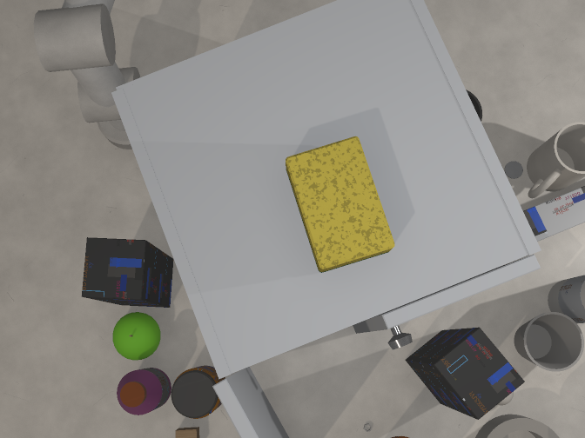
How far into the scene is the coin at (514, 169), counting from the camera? Roughly 104.1 cm.
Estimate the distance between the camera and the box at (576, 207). The camera is 99.7 cm from the box at (576, 207).
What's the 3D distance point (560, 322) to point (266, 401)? Straight line: 38.7 cm.
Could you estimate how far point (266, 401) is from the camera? I'd estimate 95.0 cm.
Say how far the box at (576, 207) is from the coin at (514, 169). roughly 9.7 cm
